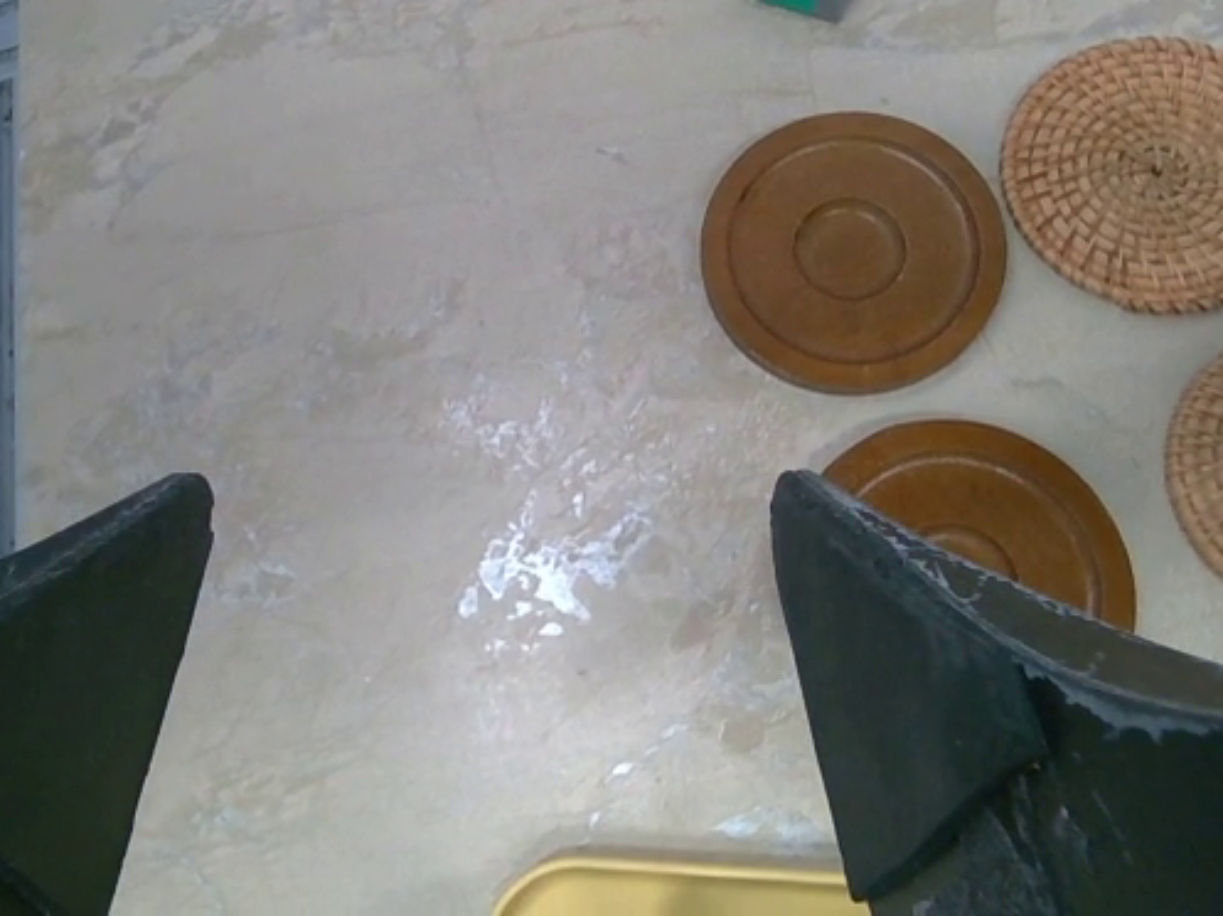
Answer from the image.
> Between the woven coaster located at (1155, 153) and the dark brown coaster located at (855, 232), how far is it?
0.111m
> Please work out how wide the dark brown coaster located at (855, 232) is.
0.109m
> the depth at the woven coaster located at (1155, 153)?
0.347m
